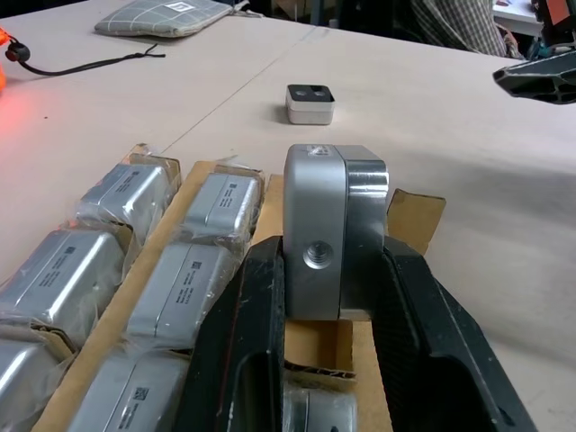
Prompt: Need the farther of pixel column 129, row 136 and the grey checked pouch at column 163, row 14 from the camera.
Response: The grey checked pouch at column 163, row 14.

Prompt: Need the farther of the cardboard divider tray at column 409, row 211 and the table at column 468, row 162 from the camera.
Response: The table.

Prompt: Need the farther of pixel column 524, row 364 and pixel column 347, row 124 from the camera.
Response: Pixel column 347, row 124.

Prompt: Need the farther of pixel column 96, row 284 and pixel column 180, row 31 from the camera.
Response: Pixel column 180, row 31.

Prompt: Need the farther of pixel column 197, row 15 and pixel column 472, row 350 from the camera.
Response: Pixel column 197, row 15.

Prompt: Work out how far the cardboard divider tray at column 409, row 211 is from the grey checked pouch at column 163, row 14.
Response: Approximately 46 cm.

